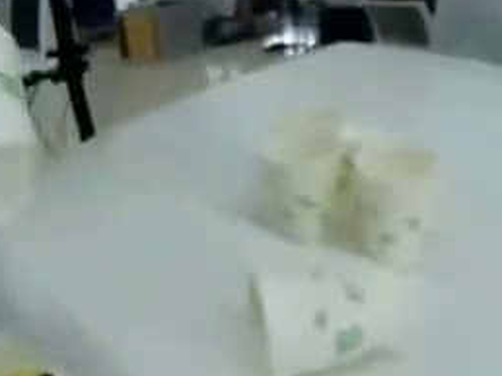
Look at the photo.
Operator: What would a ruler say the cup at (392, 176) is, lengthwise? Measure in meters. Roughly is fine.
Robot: 0.10
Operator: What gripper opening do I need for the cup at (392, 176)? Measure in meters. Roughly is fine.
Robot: 0.06
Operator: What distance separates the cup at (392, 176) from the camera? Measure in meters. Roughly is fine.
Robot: 0.31
